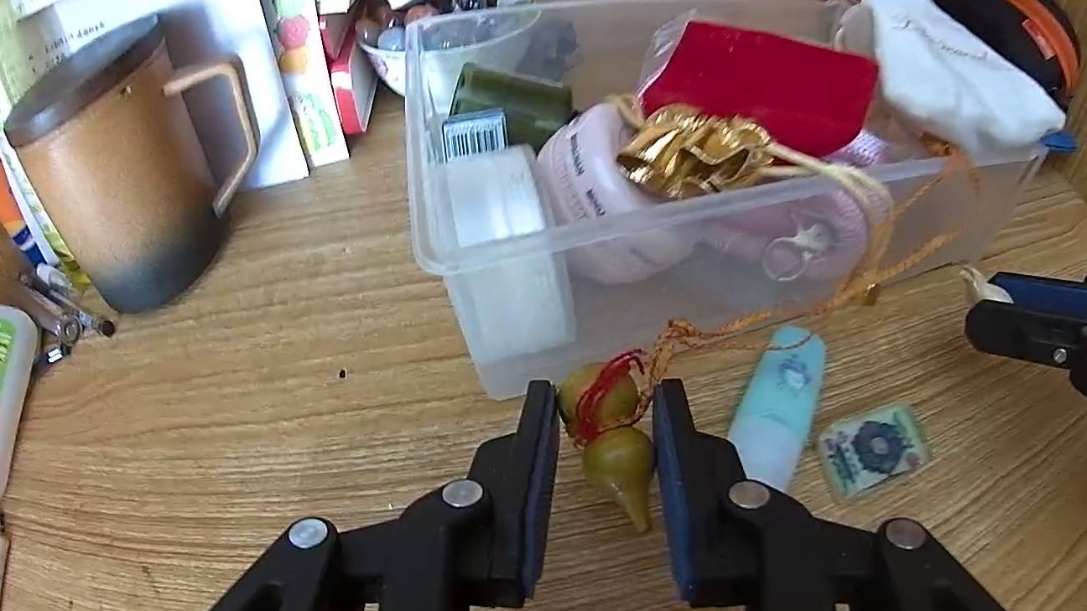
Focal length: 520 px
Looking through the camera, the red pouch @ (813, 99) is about 157 mm away.
